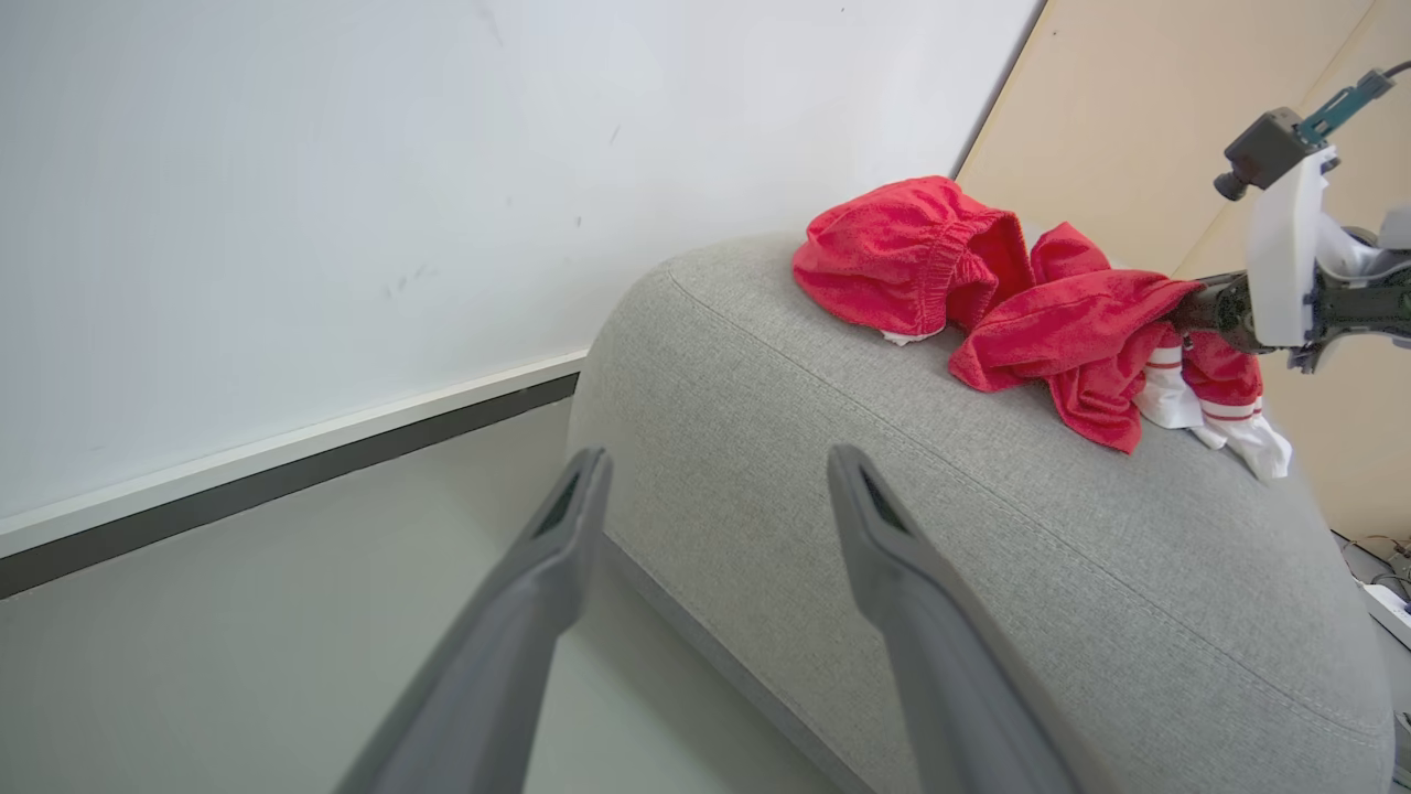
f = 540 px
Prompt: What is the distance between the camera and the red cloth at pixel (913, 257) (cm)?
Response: 31.5

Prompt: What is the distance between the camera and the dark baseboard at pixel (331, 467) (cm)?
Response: 52.9

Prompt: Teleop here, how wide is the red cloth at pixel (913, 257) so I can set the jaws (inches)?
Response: 3.8

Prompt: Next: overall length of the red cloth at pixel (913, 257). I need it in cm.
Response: 14.0

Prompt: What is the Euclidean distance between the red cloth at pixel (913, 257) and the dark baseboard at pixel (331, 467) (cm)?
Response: 56.2

